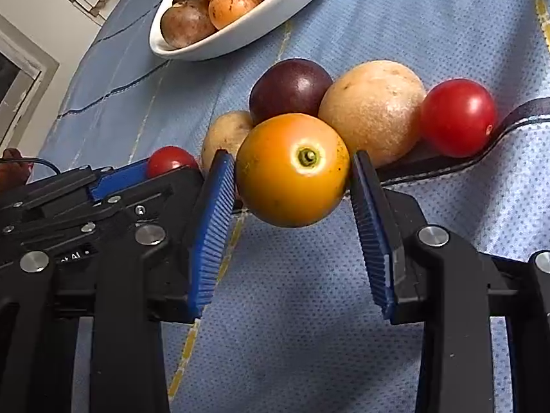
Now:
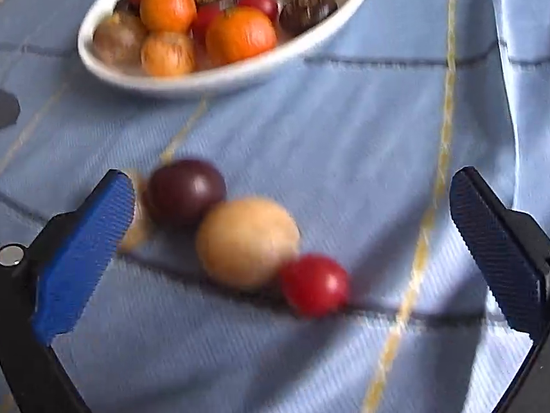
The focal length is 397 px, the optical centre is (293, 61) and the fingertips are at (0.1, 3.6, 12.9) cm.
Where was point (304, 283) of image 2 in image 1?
[445, 114]
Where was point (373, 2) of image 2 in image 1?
out of view
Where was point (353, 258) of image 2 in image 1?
[486, 79]
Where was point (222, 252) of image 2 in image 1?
[347, 123]
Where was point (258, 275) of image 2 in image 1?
[395, 133]
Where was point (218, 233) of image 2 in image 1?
[336, 106]
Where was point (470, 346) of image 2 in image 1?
out of view
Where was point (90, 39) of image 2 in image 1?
[161, 38]
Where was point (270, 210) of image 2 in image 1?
[379, 62]
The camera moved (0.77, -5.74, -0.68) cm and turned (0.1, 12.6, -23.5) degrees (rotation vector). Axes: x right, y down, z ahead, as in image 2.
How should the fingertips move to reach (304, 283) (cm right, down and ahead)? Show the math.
In image 1: (445, 114)
Lens distortion: too large to triangulate
Estimated depth ≈ 13.8 cm
Right of the camera ≈ 0.4 cm
Down from the camera ≈ 8.7 cm
From the fingertips = (right, down, depth) − fingertips = (0.4, 8.7, 13.8) − (0.1, 3.6, 12.9) = (0.3, 5.1, 0.9) cm
Would closing now pinch that exact spot? no
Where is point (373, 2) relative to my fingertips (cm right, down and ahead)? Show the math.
In image 1: out of view, so can't triangulate
Estimated depth ≈ 31.7 cm
Right of the camera = (x − centre x) × depth / focal length = (373 − 293) × 31.7 / 397 = 6.4 cm
Down from the camera = (y − centre y) × depth / focal length = (2 − 61) × 31.7 / 397 = -4.7 cm
From the fingertips = (right, down, depth) − fingertips = (6.4, -4.7, 31.7) − (0.1, 3.6, 12.9) = (6.3, -8.3, 18.8) cm
Would closing now pinch that exact spot? no
